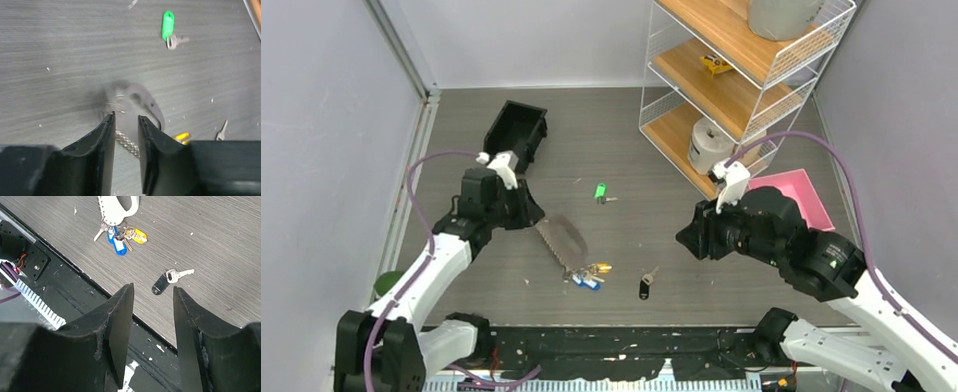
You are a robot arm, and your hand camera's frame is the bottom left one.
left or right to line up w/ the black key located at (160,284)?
Right
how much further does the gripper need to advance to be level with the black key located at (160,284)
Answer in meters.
0.144 m
